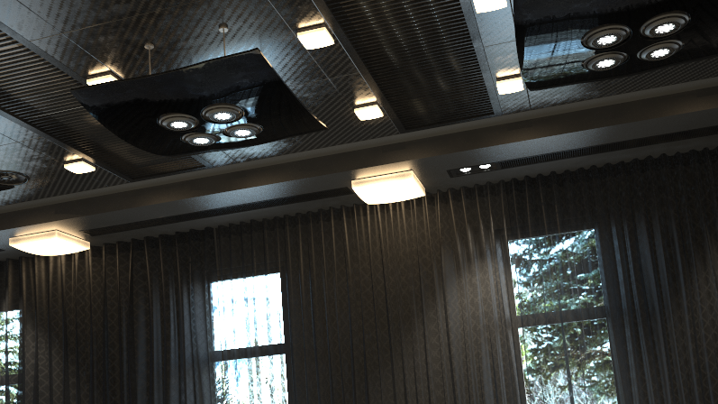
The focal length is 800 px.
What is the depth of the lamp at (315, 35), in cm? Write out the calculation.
Endpoints: (300, 42), (330, 33)
Real span ~ 17.3 cm
Apparent span = sqrt((330 - 300)**2 + (42 - 33)**2) = 31 px
Distance from the camera = focal length * real span / apparent span = 800 * 17.3 / 31 = 446.5 cm
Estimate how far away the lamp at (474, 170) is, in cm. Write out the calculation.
Endpoints: (448, 174), (501, 165)
Real span ~ 42.4 cm
Apparent span = sqrt((501 - 448)**2 + (174 - 165)**2) = 54 px
Distance from the camera = focal length * real span / apparent span = 800 * 42.4 / 54 = 628.1 cm
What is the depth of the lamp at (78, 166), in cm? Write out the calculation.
Endpoints: (64, 168), (95, 166)
Real span ~ 22.8 cm
Apparent span = sqrt((95 - 64)**2 + (168 - 166)**2) = 31 px
Distance from the camera = focal length * real span / apparent span = 800 * 22.8 / 31 = 588.4 cm
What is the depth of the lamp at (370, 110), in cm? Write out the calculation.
Endpoints: (355, 114), (381, 109)
Real span ~ 18.3 cm
Apparent span = sqrt((381 - 355)**2 + (114 - 109)**2) = 26 px
Distance from the camera = focal length * real span / apparent span = 800 * 18.3 / 26 = 563.1 cm
